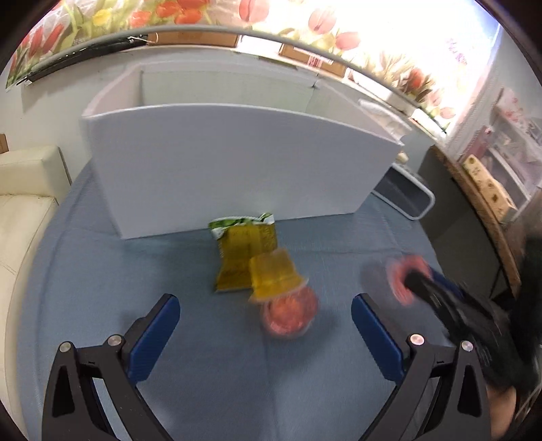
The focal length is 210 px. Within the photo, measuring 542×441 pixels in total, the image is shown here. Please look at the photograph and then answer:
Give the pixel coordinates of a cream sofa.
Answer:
(24,217)

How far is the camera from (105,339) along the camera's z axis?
10.7 centimetres

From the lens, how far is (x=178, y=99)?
23.6cm

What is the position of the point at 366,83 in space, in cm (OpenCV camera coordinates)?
(32.4, -49.7, 49.5)

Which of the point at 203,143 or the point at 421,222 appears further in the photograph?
the point at 421,222

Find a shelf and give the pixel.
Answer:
(504, 244)

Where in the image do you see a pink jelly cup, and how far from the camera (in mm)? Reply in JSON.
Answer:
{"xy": [291, 315], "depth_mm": 146}

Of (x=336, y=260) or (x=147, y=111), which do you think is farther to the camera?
(x=336, y=260)

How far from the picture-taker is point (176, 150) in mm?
114

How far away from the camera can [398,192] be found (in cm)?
29.9

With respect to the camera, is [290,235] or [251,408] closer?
[251,408]

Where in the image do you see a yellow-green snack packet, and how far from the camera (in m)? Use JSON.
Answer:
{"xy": [242, 254], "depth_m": 0.163}

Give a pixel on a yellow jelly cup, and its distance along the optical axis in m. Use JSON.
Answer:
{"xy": [274, 276], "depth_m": 0.146}

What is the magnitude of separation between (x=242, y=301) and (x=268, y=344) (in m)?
0.040

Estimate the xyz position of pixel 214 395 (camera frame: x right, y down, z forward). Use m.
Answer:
(-0.037, 0.114, 0.112)

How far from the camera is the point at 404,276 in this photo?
0.149m

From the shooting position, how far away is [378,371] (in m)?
0.148

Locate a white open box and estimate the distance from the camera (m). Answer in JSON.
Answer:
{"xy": [230, 169], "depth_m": 0.143}

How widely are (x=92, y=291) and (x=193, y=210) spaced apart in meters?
0.116

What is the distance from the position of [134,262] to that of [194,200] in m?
0.076

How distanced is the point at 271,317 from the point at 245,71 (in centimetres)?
31.5

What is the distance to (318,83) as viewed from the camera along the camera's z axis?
278 millimetres

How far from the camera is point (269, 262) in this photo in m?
0.155
